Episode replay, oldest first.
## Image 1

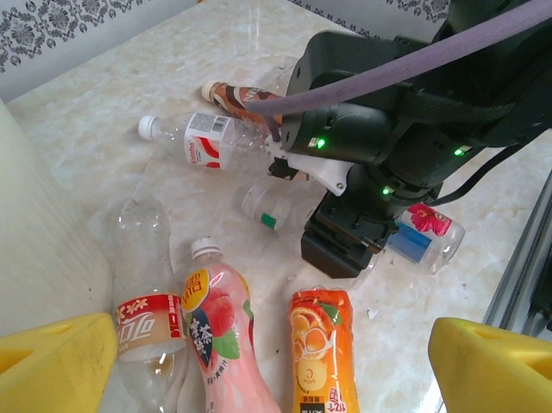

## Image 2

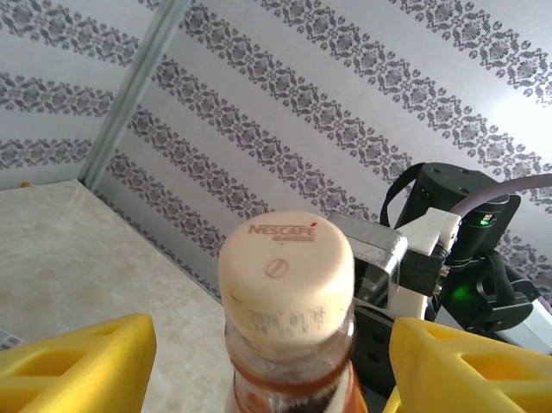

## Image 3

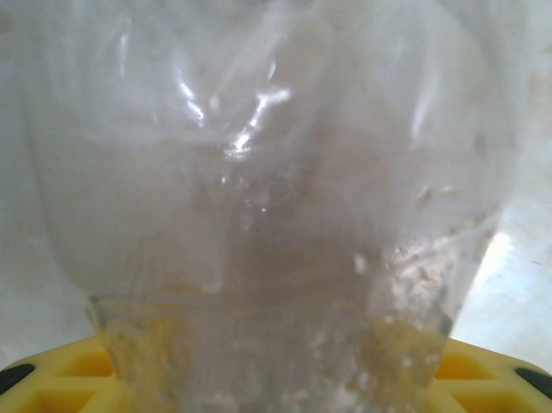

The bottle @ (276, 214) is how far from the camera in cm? 9.4 cm.
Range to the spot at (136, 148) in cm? 9.3 cm.
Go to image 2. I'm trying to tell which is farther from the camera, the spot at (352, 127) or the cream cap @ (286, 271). The spot at (352, 127).
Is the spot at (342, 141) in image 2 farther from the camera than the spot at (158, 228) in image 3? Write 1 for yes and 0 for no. 1
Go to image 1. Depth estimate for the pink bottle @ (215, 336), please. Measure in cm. 29.0 cm.
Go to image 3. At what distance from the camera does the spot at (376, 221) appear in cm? 9.5 cm.
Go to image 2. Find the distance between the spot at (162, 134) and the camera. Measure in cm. 82.0 cm.
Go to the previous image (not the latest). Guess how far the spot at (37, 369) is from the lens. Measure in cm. 6.9 cm.
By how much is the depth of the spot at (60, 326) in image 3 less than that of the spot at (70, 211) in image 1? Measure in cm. 17.7 cm.
